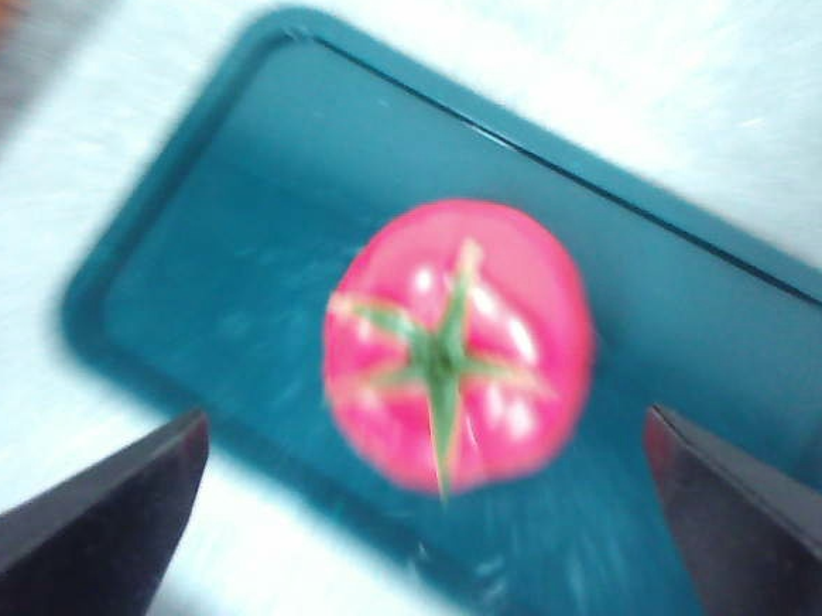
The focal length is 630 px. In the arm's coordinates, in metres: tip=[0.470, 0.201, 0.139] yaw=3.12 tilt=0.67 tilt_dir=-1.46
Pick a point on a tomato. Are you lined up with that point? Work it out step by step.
Tomato: pixel (454, 345)
Going straight down, the gripper lands at: (442, 436)
Offset right in the image ≈ 0.004 m
Offset up in the image ≈ 0.021 m
Image right, in the arm's axes = (cos(yaw), sin(yaw)) = (cos(3.12), sin(3.12)) = (-1.000, 0.022)
Image up, in the arm's axes = (-sin(yaw), cos(yaw)) = (-0.022, -1.000)
Move = offset right × image right + offset up × image up = 0.004 × (-1.000, 0.022) + 0.021 × (-0.022, -1.000) = (-0.004, -0.021) m
Target = tip + move = (0.470, 0.201) + (-0.004, -0.021) = (0.466, 0.180) m
Length of the move = √((-0.004)² + (-0.021)²) = 0.021 m
Lined up (within 0.02 m)? 0.021 ≥ 0.02, so no
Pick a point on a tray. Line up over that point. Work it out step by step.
Tray: pixel (218, 219)
Going straight down, the gripper lands at: (442, 436)
Offset right in the image ≈ -0.086 m
Offset up in the image ≈ 0.079 m
Image right, in the arm's axes = (cos(yaw), sin(yaw)) = (cos(3.12), sin(3.12)) = (-1.000, 0.022)
Image up, in the arm's axes = (-sin(yaw), cos(yaw)) = (-0.022, -1.000)
Move = offset right × image right + offset up × image up = -0.086 × (-1.000, 0.022) + 0.079 × (-0.022, -1.000) = (0.084, -0.081) m
Target = tip + move = (0.470, 0.201) + (0.084, -0.081) = (0.554, 0.120) m
Length of the move = √(0.084² + (-0.081)²) = 0.117 m
Lined up to begin with (within 0.02 m)? 0.117 ≥ 0.02, so no
